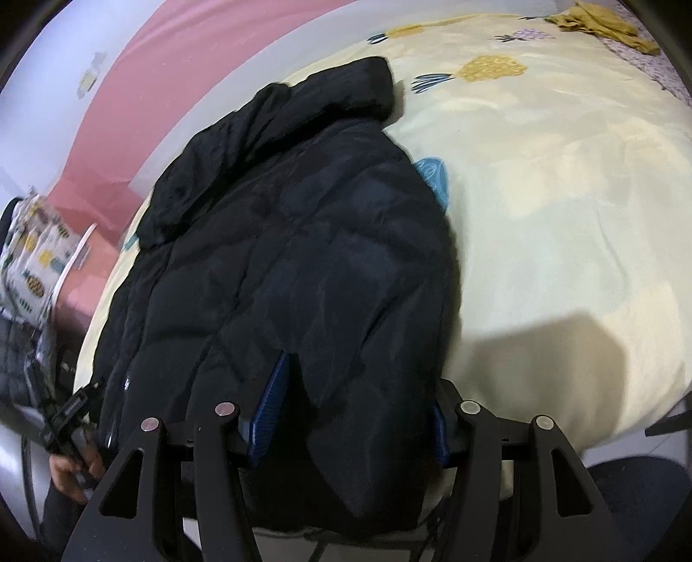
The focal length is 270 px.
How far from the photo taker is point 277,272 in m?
0.136

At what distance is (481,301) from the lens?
11.1 centimetres

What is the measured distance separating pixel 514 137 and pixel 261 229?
0.684ft

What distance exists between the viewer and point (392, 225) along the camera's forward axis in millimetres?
112

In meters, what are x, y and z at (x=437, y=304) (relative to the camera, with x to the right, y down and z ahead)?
(0.033, 0.005, 0.088)

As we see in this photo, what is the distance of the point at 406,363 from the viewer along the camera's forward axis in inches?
3.15

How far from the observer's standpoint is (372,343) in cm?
8.9

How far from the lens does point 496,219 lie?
12.6 centimetres

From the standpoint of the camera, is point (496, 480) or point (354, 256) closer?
point (496, 480)

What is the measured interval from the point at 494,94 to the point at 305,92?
0.713 ft

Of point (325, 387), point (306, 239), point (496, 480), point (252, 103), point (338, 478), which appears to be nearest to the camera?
point (496, 480)

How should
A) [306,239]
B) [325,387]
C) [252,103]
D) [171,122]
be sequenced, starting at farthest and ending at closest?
[171,122]
[252,103]
[306,239]
[325,387]

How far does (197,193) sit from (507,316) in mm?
308

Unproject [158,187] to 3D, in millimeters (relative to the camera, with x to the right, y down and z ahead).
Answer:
(-278, -155, 307)

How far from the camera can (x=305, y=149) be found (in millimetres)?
222

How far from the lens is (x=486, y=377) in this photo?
0.094 metres

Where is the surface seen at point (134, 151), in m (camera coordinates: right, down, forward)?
(-0.914, -0.614, 0.774)

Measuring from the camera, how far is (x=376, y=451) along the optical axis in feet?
0.229

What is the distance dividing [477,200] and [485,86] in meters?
0.219

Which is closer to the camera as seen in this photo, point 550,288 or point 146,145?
point 550,288

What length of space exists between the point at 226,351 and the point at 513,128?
0.866 ft

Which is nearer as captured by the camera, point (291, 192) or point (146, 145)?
point (291, 192)

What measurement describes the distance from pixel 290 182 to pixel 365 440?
184 mm
